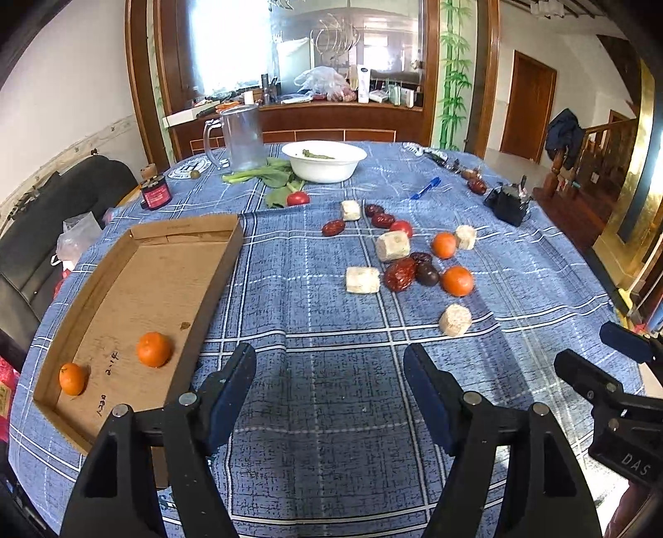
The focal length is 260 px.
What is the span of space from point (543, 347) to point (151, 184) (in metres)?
0.655

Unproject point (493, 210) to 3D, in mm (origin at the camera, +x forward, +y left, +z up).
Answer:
(369, -286, 119)

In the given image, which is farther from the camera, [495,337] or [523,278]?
[523,278]

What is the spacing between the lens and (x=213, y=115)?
0.866 meters

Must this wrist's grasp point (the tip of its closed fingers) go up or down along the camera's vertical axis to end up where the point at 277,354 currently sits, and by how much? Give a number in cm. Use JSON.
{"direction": "down", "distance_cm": 2.8}

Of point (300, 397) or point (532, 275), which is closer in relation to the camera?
point (300, 397)

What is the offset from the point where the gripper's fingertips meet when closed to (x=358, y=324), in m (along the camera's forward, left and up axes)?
(0.097, -0.026, -0.007)

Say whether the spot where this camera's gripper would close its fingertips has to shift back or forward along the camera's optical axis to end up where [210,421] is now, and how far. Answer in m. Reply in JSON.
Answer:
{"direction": "back", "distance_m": 0.068}

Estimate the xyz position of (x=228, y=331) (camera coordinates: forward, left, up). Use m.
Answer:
(0.222, 0.095, -0.049)

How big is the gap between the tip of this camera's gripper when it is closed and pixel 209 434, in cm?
8.1

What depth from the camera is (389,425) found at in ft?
0.528

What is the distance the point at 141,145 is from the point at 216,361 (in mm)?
1670

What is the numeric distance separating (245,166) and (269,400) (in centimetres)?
44.6

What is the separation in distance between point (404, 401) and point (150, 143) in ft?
5.487

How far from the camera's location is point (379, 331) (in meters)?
0.222

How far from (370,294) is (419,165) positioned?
400 millimetres

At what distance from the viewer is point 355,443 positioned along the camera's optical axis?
0.499 feet

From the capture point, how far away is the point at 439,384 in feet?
0.263

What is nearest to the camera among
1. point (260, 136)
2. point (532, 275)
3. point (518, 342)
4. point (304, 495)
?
point (304, 495)

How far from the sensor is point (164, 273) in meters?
0.276

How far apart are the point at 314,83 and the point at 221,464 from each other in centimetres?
117.4

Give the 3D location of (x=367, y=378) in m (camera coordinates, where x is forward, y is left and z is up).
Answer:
(0.190, -0.029, -0.080)

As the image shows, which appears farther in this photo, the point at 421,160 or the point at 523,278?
the point at 421,160

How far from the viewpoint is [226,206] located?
38.0cm

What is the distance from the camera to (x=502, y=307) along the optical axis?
23.1 centimetres

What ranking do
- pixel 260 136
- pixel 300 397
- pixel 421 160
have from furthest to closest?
pixel 421 160
pixel 260 136
pixel 300 397

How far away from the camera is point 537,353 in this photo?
18.7cm
